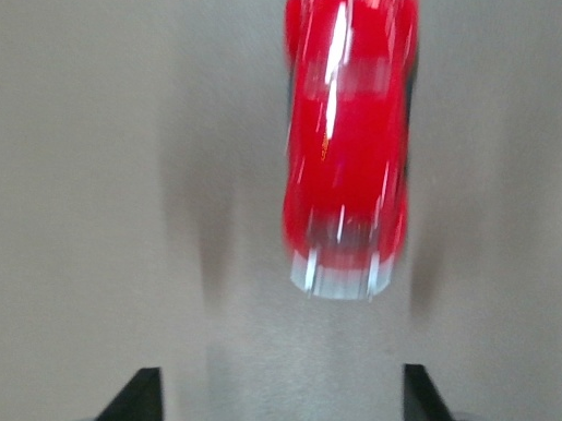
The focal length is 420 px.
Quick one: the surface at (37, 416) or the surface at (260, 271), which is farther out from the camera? I think the surface at (37, 416).
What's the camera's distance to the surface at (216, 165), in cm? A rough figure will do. The camera is 17 cm from the surface at (216, 165).
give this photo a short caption blurry view from above a table
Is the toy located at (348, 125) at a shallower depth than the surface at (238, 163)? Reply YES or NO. YES
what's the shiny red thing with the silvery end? it looks like a toy car.
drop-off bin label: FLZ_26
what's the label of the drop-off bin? the drop-off bin's label is FLZ_26.
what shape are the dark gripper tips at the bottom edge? pointed, roughly triangular
